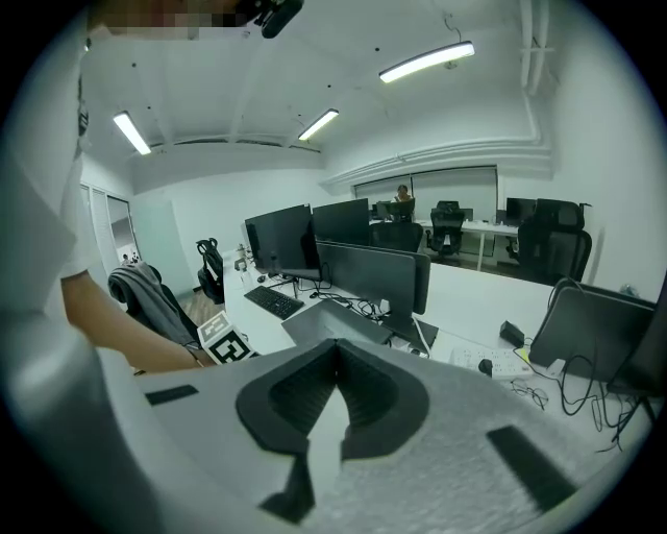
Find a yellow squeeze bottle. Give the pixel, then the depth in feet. not in view
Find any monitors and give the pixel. (365, 265)
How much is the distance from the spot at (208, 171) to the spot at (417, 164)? 15.6 feet
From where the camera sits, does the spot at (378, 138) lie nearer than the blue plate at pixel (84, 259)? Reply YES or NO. no blue plate in view
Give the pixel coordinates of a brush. can't see any brush
